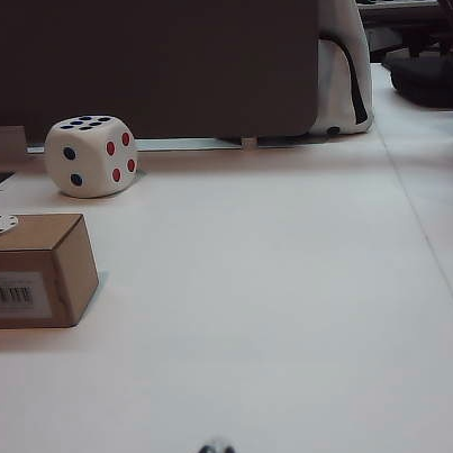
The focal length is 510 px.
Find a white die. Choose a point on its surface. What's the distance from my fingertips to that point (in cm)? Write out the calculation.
Where the fingertips would meet: at (217, 447), depth ≈ 9.6 cm
White die: at (90, 150), depth ≈ 58.8 cm
Forward = object depth - fingertip depth = 58.8 - 9.6 = 49.2 cm
Right of the fingertips ≈ -19.1 cm
Down from the fingertips ≈ -15.1 cm
Straight-line distance = sqrt(forward^2 + right^2 + down^2) = sqrt(49.2^2 + (-19.1)^2 + (-15.1)^2) = 54.9 cm
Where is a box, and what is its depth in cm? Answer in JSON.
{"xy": [27, 278], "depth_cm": 37.2}
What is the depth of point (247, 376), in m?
0.335
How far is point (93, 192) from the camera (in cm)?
61.4
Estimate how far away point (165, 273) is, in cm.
45.5
